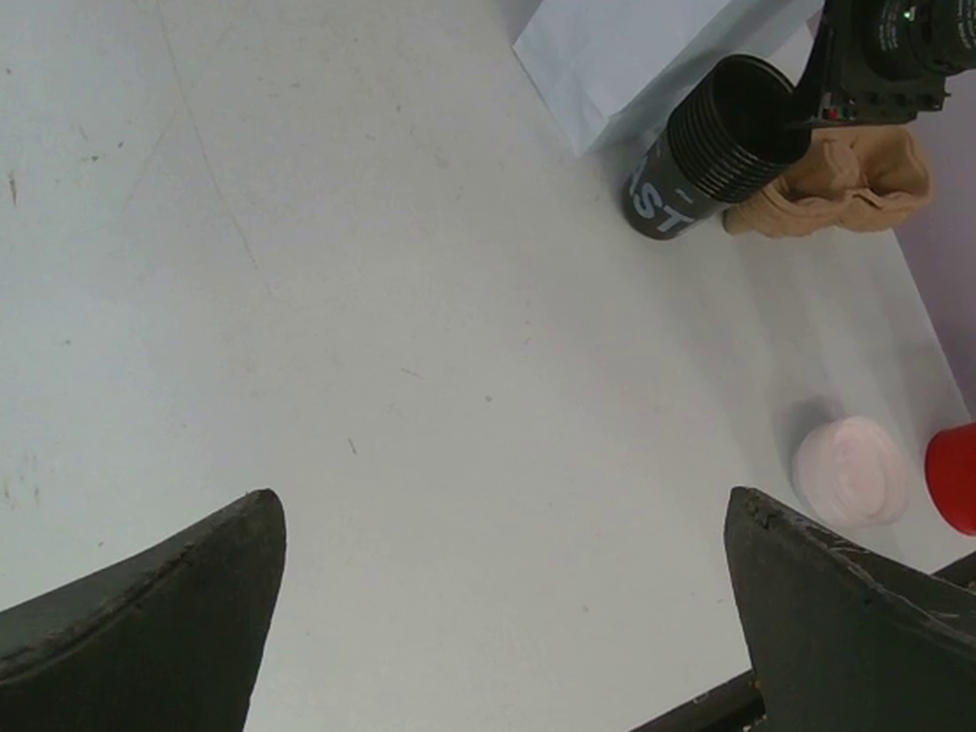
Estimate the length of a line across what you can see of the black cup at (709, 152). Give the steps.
Actual size ~ 8.2 cm
Endpoints: (672, 115), (752, 195)
Apparent size = sqrt((752 - 672)**2 + (195 - 115)**2) = 113 px
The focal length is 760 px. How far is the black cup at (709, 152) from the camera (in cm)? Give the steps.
Distance from the camera = focal length * actual size / apparent size = 760 * 8.2 / 113 = 55.2 cm
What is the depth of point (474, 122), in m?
0.600
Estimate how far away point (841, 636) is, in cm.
9.7
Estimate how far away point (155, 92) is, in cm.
49.5
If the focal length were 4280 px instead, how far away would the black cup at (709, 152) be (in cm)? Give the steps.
Distance from the camera = focal length * actual size / apparent size = 4280 * 8.2 / 113 = 310.6 cm
